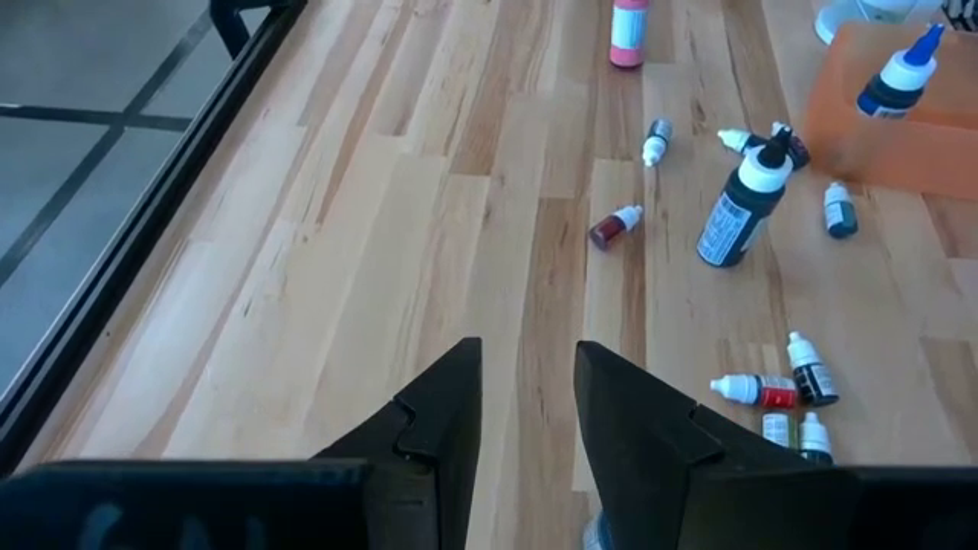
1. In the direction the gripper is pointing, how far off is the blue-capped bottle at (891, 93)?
approx. 27.4 centimeters
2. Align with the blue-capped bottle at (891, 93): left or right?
right
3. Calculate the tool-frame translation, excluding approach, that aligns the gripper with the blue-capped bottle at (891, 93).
27.0 centimeters right; 6.1 centimeters up
